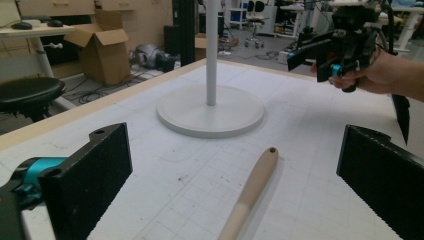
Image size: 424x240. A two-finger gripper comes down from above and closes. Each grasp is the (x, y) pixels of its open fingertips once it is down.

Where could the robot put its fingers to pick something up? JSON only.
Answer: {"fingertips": [[240, 176], [275, 190]]}

